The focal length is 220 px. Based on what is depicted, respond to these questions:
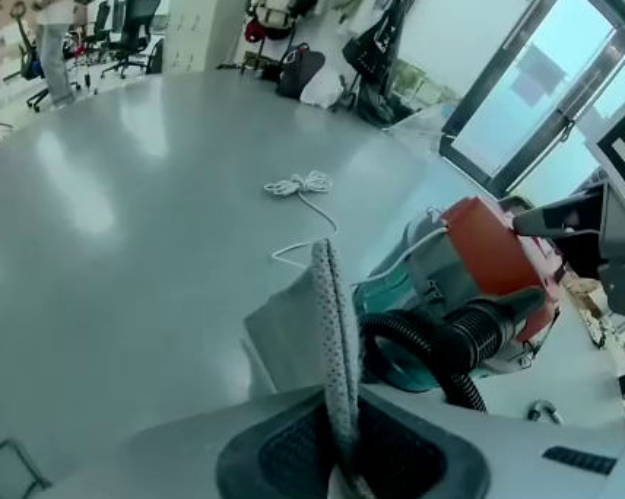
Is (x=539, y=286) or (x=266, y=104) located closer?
(x=539, y=286)

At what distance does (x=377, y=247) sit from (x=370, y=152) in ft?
2.784

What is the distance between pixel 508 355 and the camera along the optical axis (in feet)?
0.612

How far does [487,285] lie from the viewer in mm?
197

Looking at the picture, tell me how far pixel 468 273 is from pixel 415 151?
6.432 feet

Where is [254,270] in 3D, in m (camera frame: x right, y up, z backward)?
(-0.142, -0.050, -0.538)

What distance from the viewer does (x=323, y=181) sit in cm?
87.2

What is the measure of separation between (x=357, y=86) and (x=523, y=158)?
5.658 feet

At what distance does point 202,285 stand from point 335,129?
1.329 meters

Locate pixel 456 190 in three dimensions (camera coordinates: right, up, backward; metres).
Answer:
(1.121, 0.502, -1.531)

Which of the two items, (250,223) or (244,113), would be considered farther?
(244,113)

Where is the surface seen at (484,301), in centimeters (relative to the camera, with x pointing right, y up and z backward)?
(17.7, -5.0, -18.4)

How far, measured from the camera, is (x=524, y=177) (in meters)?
1.627

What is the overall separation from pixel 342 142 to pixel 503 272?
1276 mm

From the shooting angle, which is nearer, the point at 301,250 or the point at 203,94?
the point at 301,250

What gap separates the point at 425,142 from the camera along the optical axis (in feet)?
5.709

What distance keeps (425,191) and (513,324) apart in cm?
126.7

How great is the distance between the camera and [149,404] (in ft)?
0.948

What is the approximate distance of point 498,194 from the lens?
6.155ft

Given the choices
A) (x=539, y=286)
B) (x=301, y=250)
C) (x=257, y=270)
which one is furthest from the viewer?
(x=301, y=250)

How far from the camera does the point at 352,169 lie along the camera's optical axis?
1.070 meters

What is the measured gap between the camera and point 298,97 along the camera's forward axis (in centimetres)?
156.6

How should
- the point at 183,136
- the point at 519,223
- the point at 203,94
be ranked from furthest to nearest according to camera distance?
the point at 203,94, the point at 183,136, the point at 519,223
